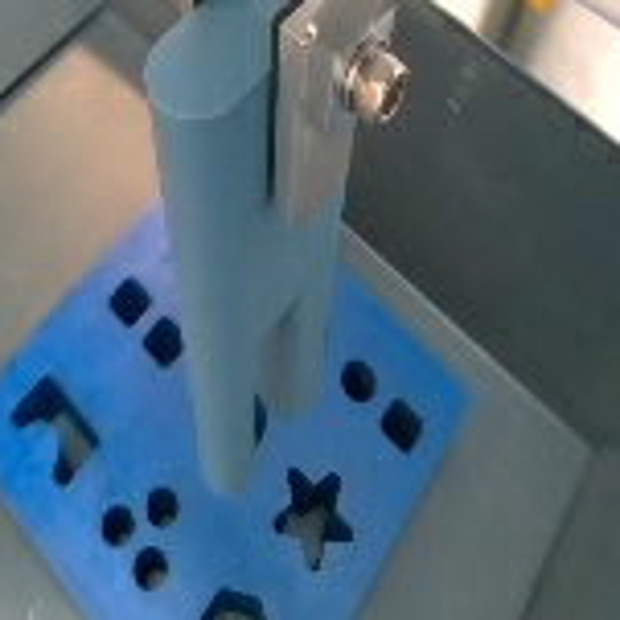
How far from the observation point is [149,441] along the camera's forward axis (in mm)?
379

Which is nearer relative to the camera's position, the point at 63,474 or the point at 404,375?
the point at 63,474

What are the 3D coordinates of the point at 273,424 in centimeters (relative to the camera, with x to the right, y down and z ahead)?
(-2.3, 5.2, 39.3)

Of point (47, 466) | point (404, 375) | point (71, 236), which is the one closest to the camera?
point (47, 466)

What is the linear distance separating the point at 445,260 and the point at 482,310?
0.122ft

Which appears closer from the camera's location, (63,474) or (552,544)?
(63,474)

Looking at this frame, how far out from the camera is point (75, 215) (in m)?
0.484

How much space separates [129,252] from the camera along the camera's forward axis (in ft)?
1.385

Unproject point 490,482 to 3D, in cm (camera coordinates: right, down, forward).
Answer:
(12.2, 8.8, 45.8)

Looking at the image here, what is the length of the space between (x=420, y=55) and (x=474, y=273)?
12.3 centimetres

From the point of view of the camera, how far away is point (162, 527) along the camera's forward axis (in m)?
0.388

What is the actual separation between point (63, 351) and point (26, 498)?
0.235 ft

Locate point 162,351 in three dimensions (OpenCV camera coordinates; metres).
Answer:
(-0.100, 0.021, 0.426)

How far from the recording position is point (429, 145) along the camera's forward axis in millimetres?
451

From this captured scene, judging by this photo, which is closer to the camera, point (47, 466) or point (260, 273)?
point (260, 273)

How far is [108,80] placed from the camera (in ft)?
1.763

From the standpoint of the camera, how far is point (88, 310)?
403 mm

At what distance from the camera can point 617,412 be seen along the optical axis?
17.89 inches

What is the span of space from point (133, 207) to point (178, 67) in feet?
1.268

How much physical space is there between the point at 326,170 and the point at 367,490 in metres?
0.270

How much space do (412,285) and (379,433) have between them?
12.8 cm

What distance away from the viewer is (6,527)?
1.296 feet

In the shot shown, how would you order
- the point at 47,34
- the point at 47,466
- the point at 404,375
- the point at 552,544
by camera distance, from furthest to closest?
the point at 47,34, the point at 552,544, the point at 404,375, the point at 47,466
